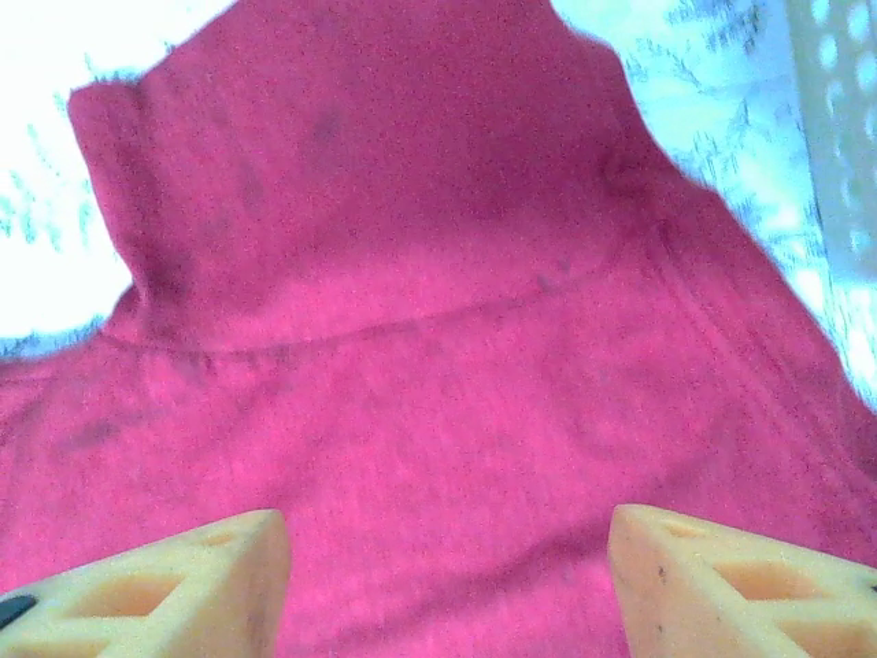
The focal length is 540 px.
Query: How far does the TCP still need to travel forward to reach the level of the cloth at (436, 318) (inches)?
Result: 4.3 in
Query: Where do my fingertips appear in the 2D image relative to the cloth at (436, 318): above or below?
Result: below
